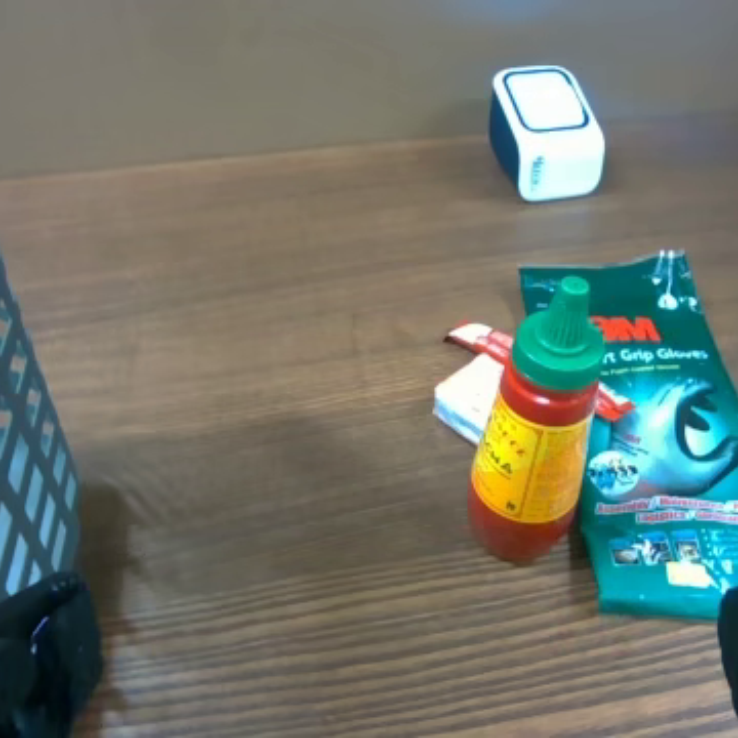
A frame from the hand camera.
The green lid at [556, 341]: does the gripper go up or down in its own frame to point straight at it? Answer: down
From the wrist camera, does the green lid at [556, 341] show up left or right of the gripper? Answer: right
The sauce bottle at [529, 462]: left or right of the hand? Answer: right
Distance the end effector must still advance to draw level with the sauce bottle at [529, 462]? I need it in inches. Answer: 7.9 inches
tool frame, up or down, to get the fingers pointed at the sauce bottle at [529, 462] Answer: down
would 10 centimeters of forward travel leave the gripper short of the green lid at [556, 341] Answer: yes
